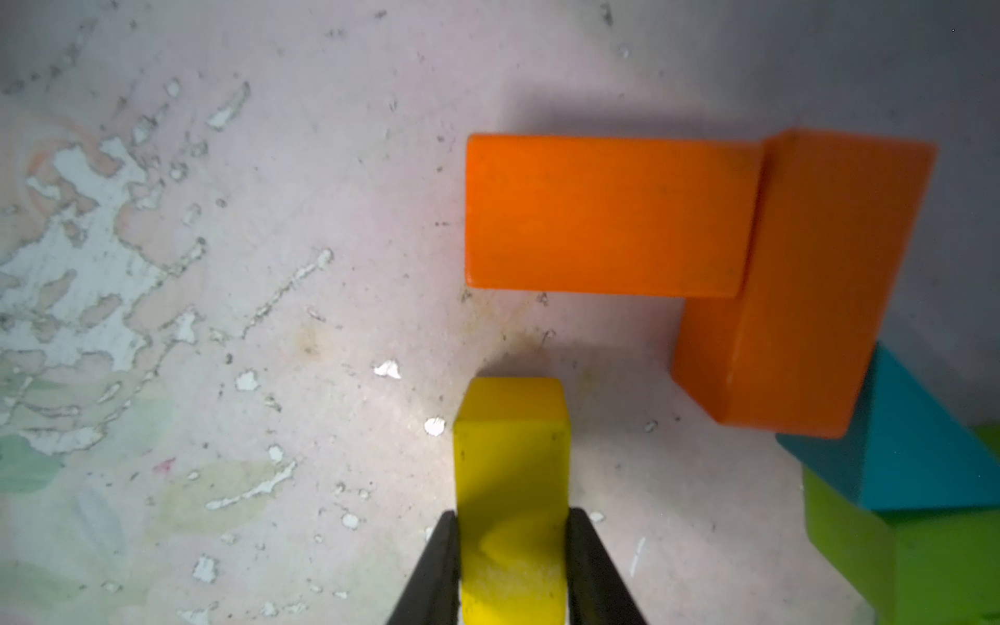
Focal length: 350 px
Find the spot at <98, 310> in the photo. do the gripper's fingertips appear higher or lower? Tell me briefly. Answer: The gripper's fingertips are lower in the photo.
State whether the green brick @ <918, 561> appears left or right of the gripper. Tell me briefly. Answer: Measured against the claw, the green brick @ <918, 561> lies right.
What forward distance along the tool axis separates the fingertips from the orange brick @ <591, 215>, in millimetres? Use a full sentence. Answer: The gripper's remaining advance to be level with the orange brick @ <591, 215> is 15 millimetres.
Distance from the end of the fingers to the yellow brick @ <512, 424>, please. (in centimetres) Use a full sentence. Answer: From the end effector fingertips to the yellow brick @ <512, 424> it is 3.1 centimetres.
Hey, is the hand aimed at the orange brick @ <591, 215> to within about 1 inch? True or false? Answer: False.
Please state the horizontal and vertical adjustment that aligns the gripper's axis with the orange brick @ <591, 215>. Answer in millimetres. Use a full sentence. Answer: It's 19 millimetres to the right and 72 millimetres up in the gripper's frame.
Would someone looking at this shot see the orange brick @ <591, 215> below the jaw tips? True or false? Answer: False.
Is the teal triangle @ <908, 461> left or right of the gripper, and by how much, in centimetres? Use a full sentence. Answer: To line the gripper up with the teal triangle @ <908, 461>, it needs to move 9.5 centimetres to the right.
